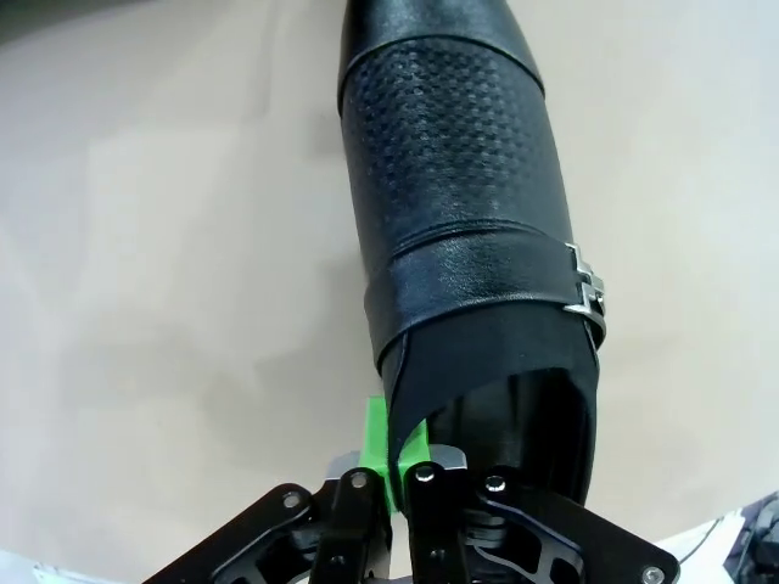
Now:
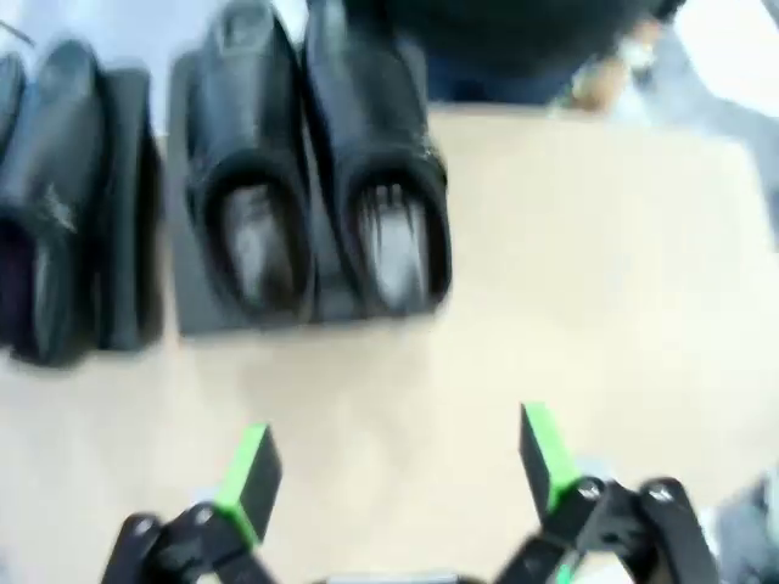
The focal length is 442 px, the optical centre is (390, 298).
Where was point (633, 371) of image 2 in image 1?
[735, 209]
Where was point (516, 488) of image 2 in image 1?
hidden
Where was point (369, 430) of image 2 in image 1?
[140, 200]
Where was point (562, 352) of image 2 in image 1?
[604, 111]
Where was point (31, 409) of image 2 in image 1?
out of view
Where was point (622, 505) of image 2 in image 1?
on the gripper
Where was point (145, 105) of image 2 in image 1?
out of view
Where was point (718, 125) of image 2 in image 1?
out of view
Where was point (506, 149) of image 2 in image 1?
out of view
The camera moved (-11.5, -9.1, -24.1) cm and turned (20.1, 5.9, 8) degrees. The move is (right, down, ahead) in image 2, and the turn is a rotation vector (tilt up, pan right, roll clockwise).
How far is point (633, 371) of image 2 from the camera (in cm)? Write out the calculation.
Same point in image 1: (735, 209)
Lens distortion: too large to triangulate
Depth: about 47.5 cm
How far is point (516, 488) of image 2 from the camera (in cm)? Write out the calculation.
Same point in image 1: hidden, so can't triangulate
Depth: about 43.2 cm
